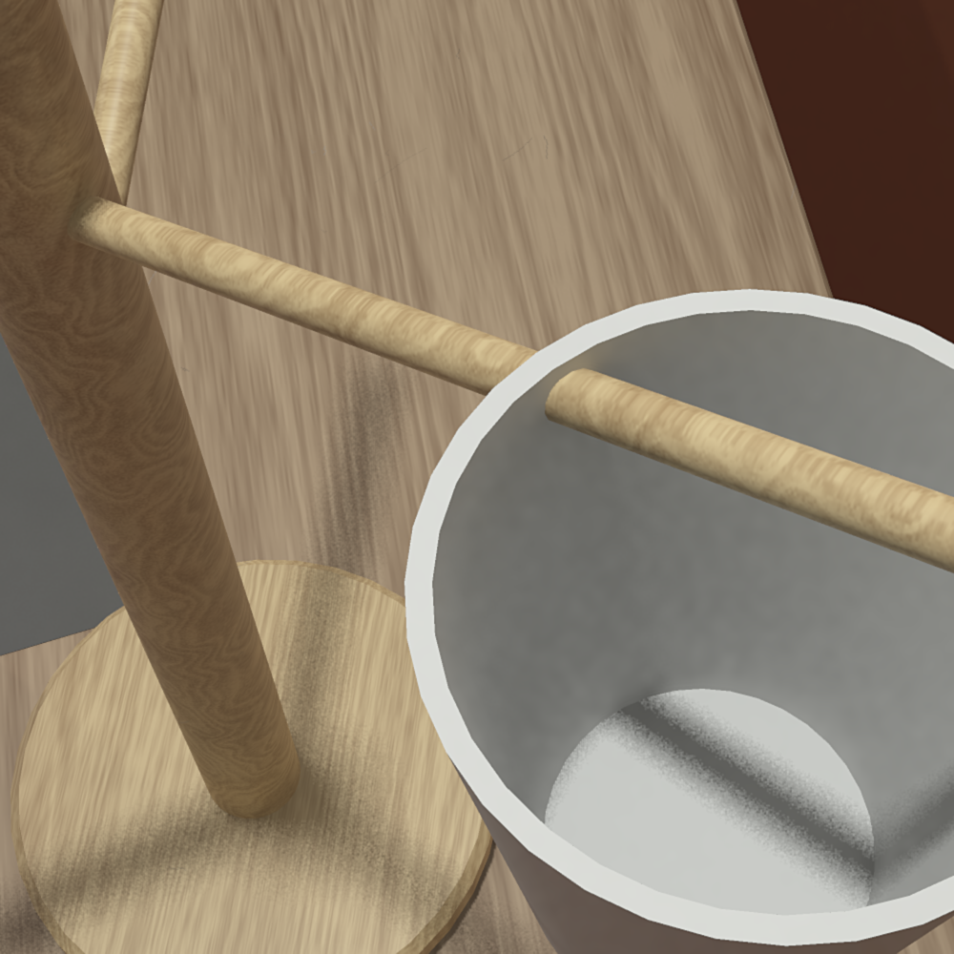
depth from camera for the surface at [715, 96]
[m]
0.630 metres
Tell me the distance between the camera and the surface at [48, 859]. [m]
0.489 metres
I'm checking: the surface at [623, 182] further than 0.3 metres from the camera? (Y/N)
Y
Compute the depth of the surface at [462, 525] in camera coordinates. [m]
0.212 metres
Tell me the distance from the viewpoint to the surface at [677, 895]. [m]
0.269 metres
